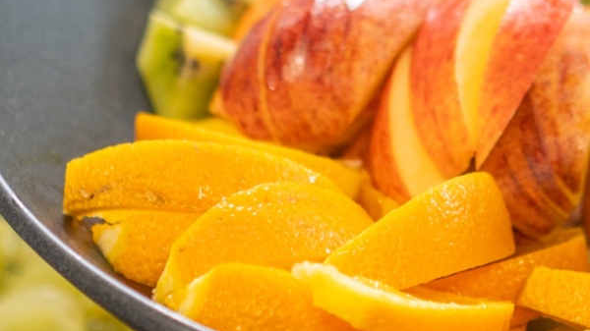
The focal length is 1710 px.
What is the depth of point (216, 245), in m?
0.426
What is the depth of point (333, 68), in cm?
49.8
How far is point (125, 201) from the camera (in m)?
0.450
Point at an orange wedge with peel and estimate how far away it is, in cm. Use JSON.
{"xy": [405, 310], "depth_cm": 40.2}
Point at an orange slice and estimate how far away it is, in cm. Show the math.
Pixel: (234, 137)
Edges: (133, 119), (365, 179)
Apparent span = √((365 - 133)² + (179 - 119)²) = 240 px
Real span ≈ 7.0 cm
Distance from the camera = focal length × real span / apparent span = 1710 × 7.0 / 240 = 49.9 cm
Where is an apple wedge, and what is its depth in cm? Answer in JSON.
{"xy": [482, 61], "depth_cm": 48.2}
